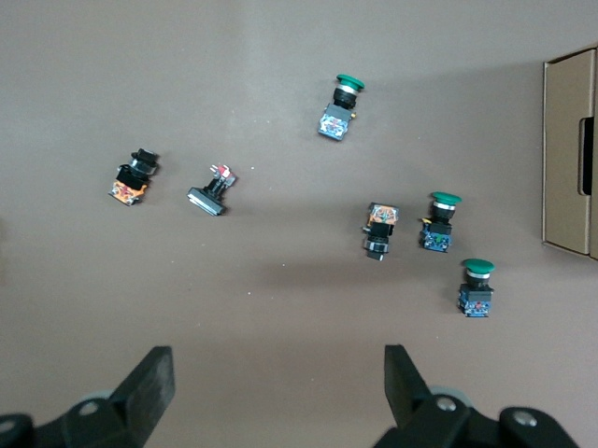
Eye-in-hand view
Operator: Which vertical adjustment, up or down in the camera picture, aims the jaws straight at the green cap located at (353, 83)?
Robot: It has to go up to point at the green cap located at (353, 83).
Operator: Is the green cap located at (353, 83) right of the gripper or left of it?
Robot: Pretty sure it's right.
Operator: What's the approach-axis offset to the green cap located at (353, 83) from the fingertips? Report lengths in meters.
Robot: It's 0.311 m.
